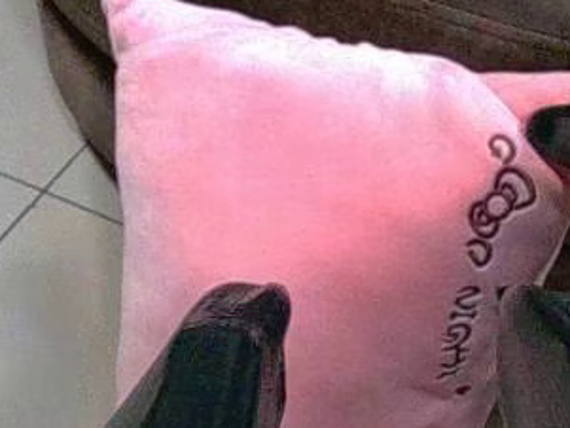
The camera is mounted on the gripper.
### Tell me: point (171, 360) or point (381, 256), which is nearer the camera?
point (171, 360)

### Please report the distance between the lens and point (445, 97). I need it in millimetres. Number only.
362

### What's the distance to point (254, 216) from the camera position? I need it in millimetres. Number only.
381

